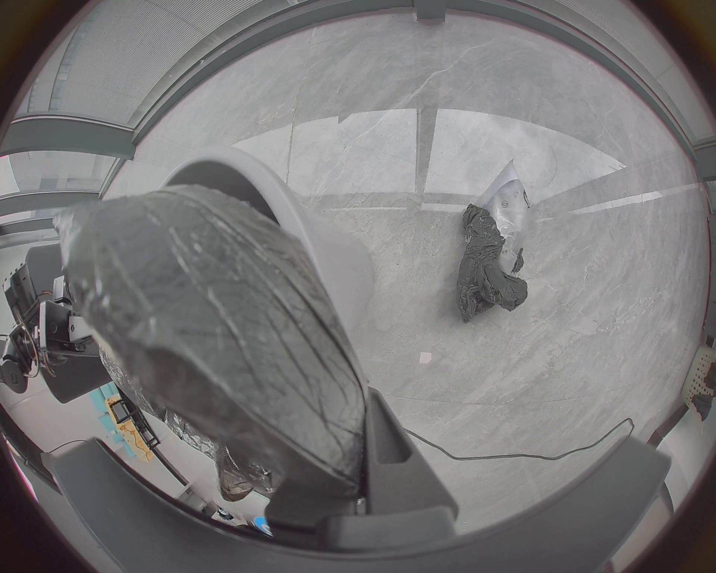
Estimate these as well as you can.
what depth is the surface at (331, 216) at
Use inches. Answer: 12.6
